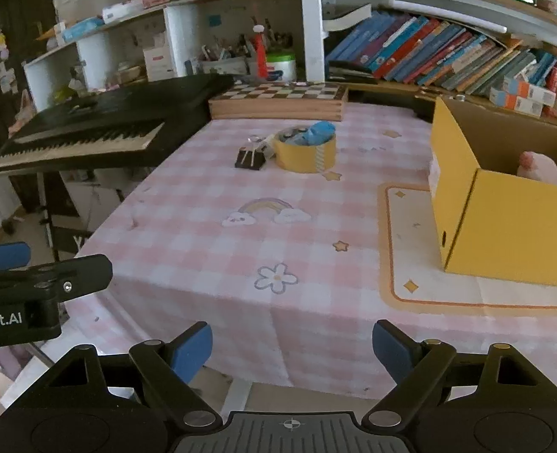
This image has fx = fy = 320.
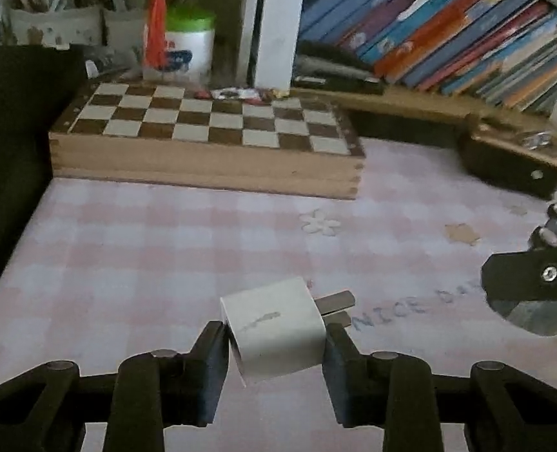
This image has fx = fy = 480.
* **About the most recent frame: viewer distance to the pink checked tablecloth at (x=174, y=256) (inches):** 13.9
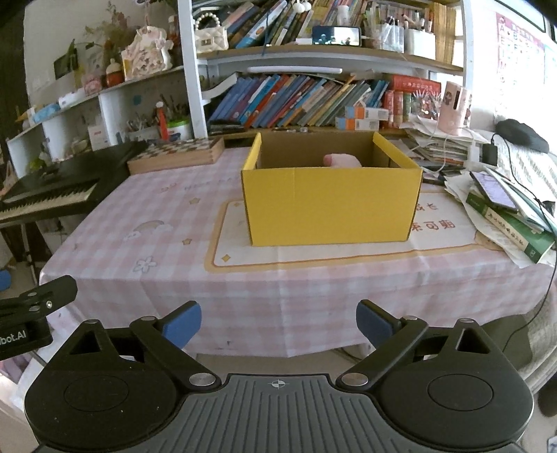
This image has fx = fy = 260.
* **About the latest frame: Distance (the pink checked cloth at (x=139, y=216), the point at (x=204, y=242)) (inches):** 7.8
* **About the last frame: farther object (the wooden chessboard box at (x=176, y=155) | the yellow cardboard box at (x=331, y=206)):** wooden chessboard box
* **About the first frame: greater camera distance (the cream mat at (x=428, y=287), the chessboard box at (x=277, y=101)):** chessboard box
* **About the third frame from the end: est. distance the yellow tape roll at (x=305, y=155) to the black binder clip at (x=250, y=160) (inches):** 3.4
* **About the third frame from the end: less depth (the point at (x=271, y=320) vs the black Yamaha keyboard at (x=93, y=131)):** point at (x=271, y=320)
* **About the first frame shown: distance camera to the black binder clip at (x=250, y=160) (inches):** 18.2
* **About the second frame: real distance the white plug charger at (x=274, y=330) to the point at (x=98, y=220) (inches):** 10.9
